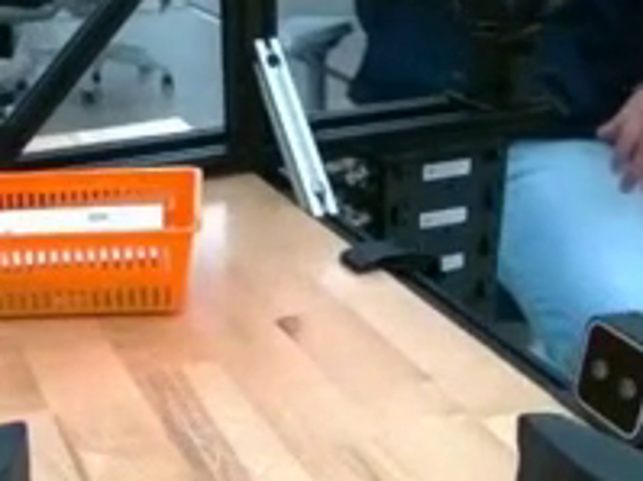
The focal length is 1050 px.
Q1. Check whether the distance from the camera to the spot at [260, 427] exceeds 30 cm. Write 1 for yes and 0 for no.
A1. 1

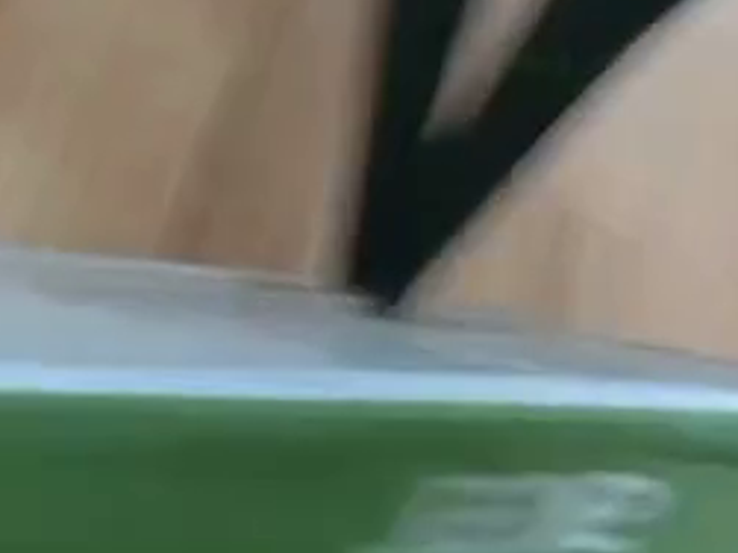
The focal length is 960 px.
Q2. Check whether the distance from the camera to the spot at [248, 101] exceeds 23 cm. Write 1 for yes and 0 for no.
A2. 0

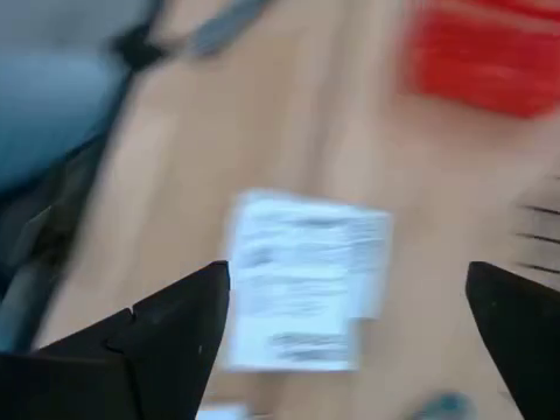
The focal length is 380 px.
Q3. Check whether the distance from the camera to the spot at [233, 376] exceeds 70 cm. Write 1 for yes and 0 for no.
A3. 0

